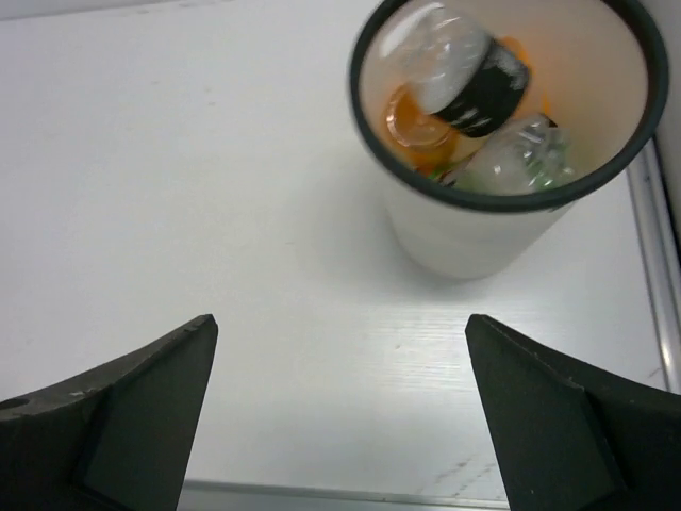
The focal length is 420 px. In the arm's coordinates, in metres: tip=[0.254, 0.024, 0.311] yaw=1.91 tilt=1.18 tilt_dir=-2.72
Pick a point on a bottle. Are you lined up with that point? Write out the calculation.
Bottle: at (521, 160)
Spot straight below the gripper: (396, 374)
Offset right in the image ~ 0.096 m
Offset up in the image ~ 0.113 m
Image right, in the arm's axes = (cos(yaw), sin(yaw)) = (cos(1.91), sin(1.91)) = (-0.333, 0.943)
Image up, in the arm's axes = (-sin(yaw), cos(yaw)) = (-0.943, -0.333)
Move = offset right * image right + offset up * image up = 0.096 * (-0.333, 0.943) + 0.113 * (-0.943, -0.333) = (-0.139, 0.053) m
New position = tip + move = (0.254, 0.024) + (-0.139, 0.053) = (0.115, 0.077) m
Distance to move = sqrt((-0.139)**2 + 0.053**2) = 0.149 m
Lined up (within 0.02 m)? 0.149 >= 0.02, so no
